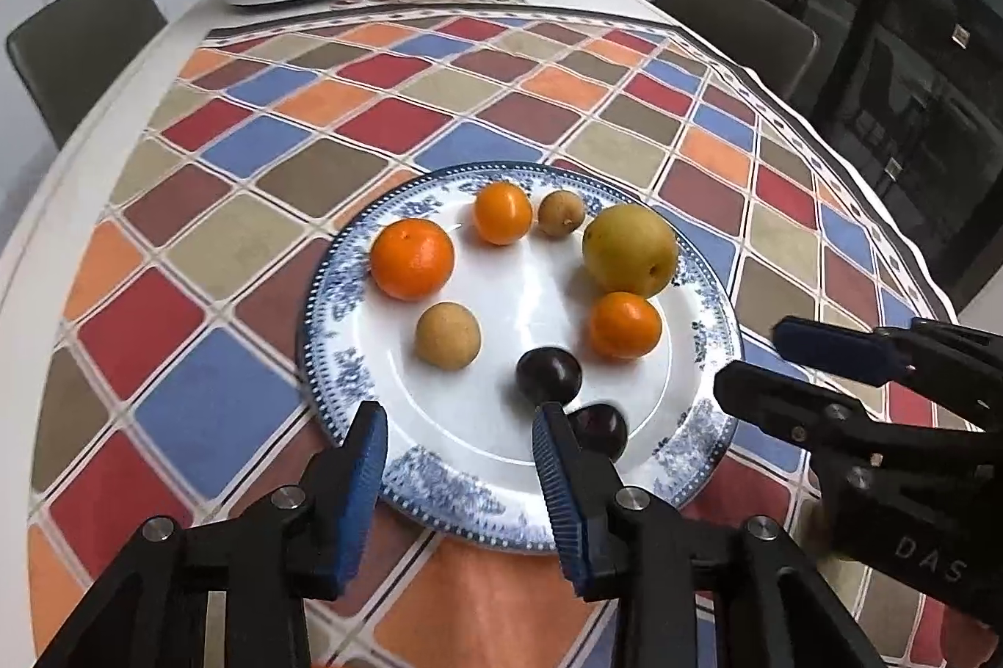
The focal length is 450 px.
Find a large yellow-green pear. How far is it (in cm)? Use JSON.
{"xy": [629, 251], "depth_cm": 20.0}
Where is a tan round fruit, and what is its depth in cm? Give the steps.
Pixel: (449, 335)
Edge pixels: (442, 370), (454, 302)
Size in pixels = sqrt((454 - 442)^2 + (370 - 302)^2) = 69 px
True size ≈ 2.9 cm
Distance from the camera = focal length * true size / size in pixels = 450 * 2.9 / 69 = 18.9 cm
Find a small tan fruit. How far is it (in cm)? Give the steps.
Pixel: (562, 213)
Edge pixels: (561, 189), (561, 238)
Size in pixels = 238 - 189 = 49 px
True size ≈ 2.7 cm
Distance from the camera = focal length * true size / size in pixels = 450 * 2.7 / 49 = 24.8 cm
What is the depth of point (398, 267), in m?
0.198
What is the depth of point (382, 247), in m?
0.200
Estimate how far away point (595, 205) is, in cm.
26.0
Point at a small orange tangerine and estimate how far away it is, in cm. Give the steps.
Pixel: (625, 324)
Edge pixels: (624, 293), (624, 362)
Size in pixels = 362 - 293 = 69 px
True size ≈ 3.1 cm
Distance from the camera = focal length * true size / size in pixels = 450 * 3.1 / 69 = 20.2 cm
